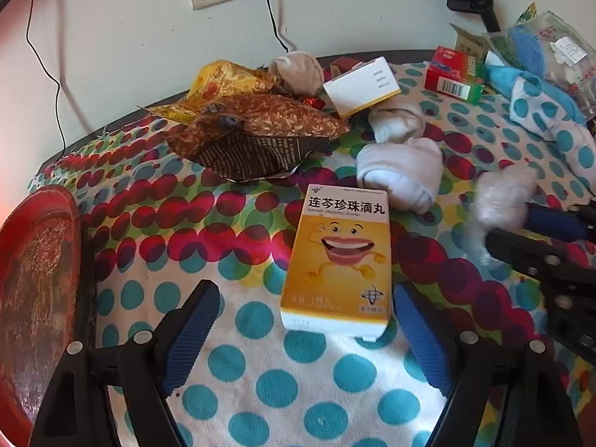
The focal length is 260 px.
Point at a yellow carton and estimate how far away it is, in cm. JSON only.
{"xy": [336, 289], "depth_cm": 12.1}
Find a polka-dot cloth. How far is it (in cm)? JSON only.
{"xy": [267, 396], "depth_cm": 12.5}
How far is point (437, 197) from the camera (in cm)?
19.0
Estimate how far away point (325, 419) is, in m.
0.113
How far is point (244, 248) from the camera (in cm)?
18.4
